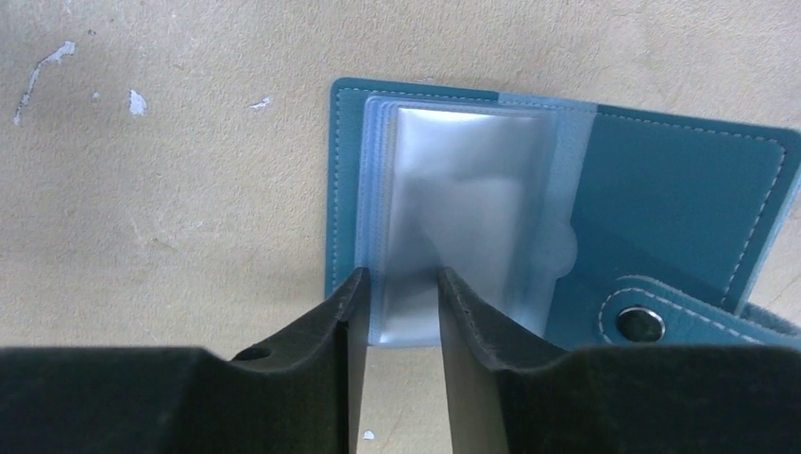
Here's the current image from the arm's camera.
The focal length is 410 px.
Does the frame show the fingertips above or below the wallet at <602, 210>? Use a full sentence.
The fingertips appear below the wallet at <602, 210> in the frame.
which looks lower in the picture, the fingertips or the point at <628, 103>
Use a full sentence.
The fingertips are lower in the picture.
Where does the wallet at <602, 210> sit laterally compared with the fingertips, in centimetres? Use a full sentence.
The side offset from the fingertips to the wallet at <602, 210> works out to 6.3 cm right.
